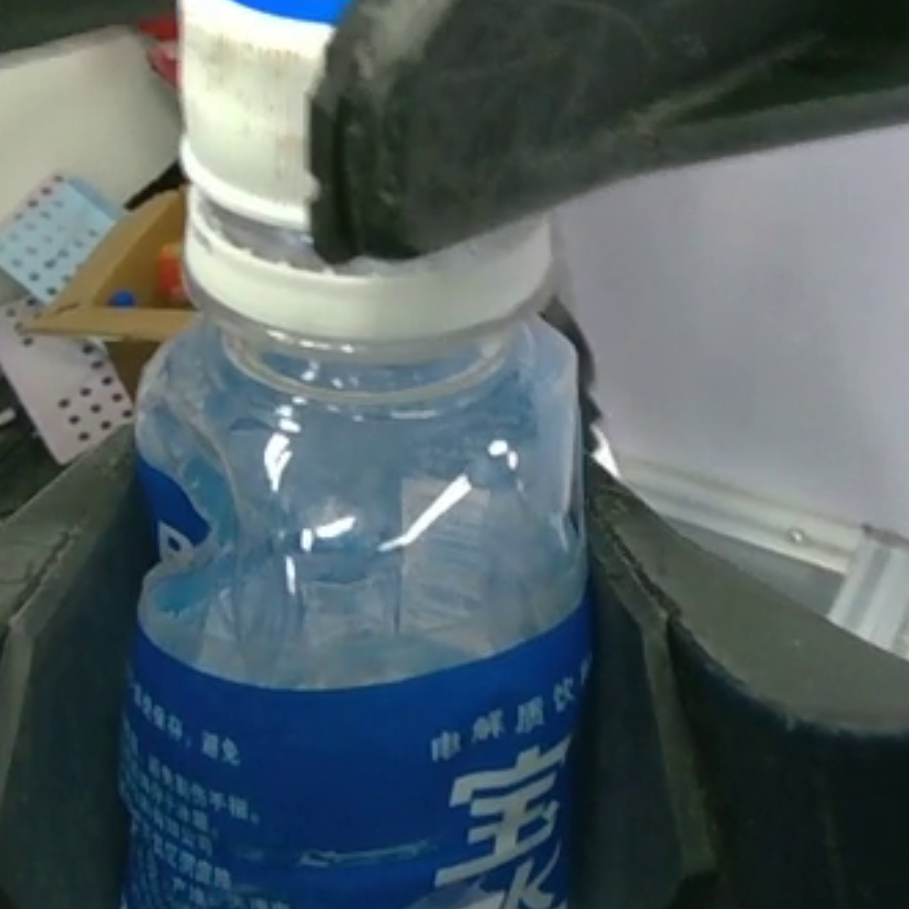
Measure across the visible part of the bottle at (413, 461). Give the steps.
Real size ≈ 3.9 cm
Edge pixels: (139, 449), (577, 469)
Apparent size = √((577 - 139)² + (469 - 449)²) = 438 px
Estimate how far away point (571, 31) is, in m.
0.08
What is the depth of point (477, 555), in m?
0.10
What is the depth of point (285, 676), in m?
0.10
